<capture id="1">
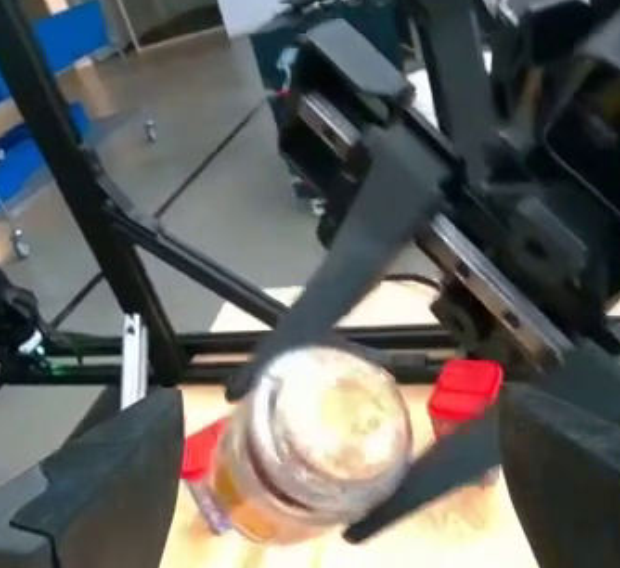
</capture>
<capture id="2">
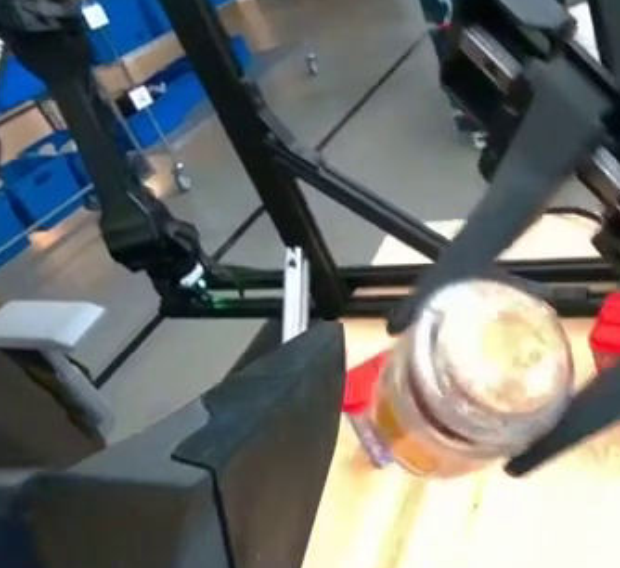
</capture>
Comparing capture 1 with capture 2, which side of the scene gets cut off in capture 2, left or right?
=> right
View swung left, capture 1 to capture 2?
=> yes
